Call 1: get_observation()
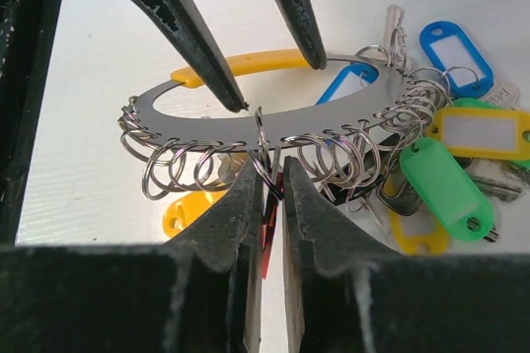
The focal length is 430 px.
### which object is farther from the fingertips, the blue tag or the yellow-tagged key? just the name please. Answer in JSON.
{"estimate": "blue tag"}

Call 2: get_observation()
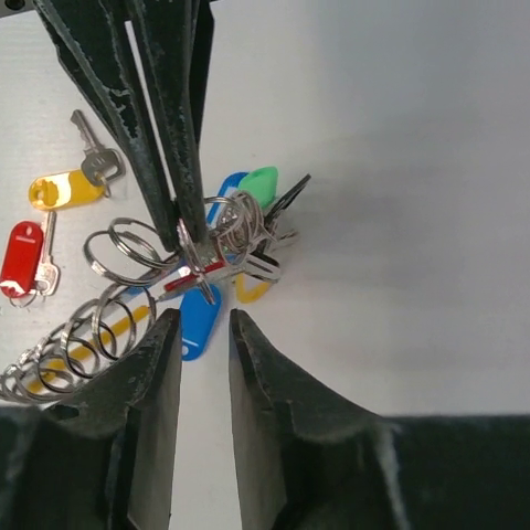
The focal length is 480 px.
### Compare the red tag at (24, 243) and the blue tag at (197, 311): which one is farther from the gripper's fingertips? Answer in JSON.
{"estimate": "red tag"}

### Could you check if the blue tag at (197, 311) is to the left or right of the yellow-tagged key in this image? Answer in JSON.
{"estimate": "right"}

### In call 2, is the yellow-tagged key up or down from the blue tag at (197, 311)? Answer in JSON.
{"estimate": "up"}

